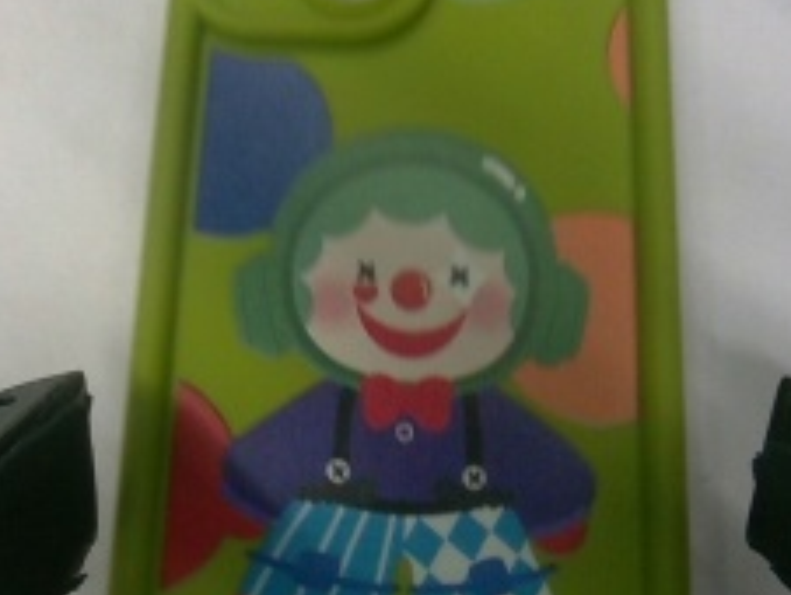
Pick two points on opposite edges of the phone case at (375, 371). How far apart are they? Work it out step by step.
Actual span ≈ 7.5 cm
Edge pixels: (134, 371), (677, 371)
Apparent span = 677 - 134 = 543 px
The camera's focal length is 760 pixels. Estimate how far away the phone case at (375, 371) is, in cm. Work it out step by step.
Distance from the camera = focal length × actual span / apparent span = 760 × 7.5 / 543 = 10.5 cm
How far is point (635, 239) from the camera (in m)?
0.11
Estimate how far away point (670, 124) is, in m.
0.11
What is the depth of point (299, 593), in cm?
10.0
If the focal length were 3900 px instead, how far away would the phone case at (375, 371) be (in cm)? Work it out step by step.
Distance from the camera = focal length × actual span / apparent span = 3900 × 7.5 / 543 = 53.9 cm
